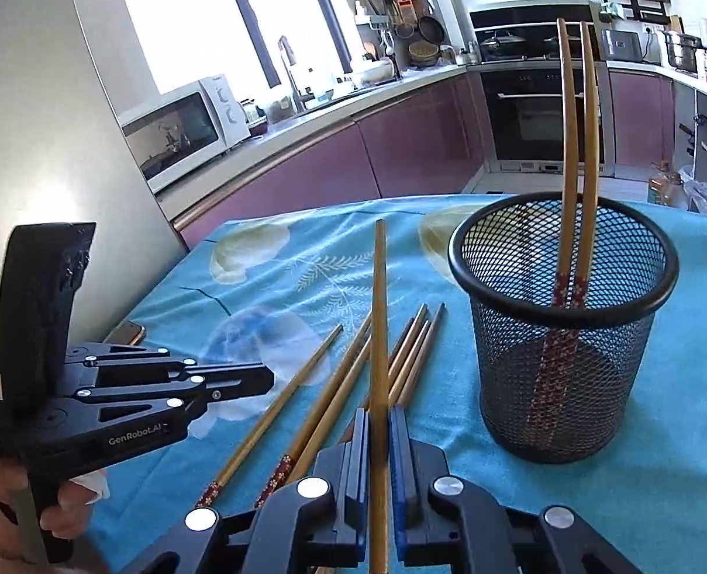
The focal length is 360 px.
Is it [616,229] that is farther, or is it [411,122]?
[411,122]

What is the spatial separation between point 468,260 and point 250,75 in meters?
1.836

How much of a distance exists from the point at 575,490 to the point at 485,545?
10.7 centimetres

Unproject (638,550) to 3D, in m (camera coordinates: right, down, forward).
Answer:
(0.118, 0.105, 0.081)

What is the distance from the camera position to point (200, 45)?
125.9 centimetres

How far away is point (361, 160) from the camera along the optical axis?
117.1cm

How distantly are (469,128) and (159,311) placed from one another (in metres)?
2.230

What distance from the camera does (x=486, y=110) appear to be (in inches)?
80.48

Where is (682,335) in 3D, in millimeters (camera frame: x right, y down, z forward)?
(204, 22, 152)

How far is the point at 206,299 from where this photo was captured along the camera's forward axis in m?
0.387

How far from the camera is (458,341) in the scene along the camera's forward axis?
22.1cm

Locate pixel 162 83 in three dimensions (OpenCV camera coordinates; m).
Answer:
(-0.788, -0.863, 1.154)

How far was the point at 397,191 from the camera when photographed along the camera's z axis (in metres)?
1.381

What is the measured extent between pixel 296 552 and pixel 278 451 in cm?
15.3

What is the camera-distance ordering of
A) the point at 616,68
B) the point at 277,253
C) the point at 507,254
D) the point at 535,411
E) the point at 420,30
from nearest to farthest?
1. the point at 535,411
2. the point at 507,254
3. the point at 277,253
4. the point at 616,68
5. the point at 420,30

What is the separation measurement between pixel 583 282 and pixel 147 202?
61.6 cm

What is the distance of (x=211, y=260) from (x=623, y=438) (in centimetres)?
49.8

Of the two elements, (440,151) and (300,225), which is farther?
(440,151)

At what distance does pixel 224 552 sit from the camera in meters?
0.059

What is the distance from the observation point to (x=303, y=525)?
6.4 cm

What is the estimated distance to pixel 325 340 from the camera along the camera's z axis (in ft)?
0.857

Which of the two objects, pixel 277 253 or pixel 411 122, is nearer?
pixel 277 253

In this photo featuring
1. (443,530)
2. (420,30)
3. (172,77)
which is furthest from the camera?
(420,30)
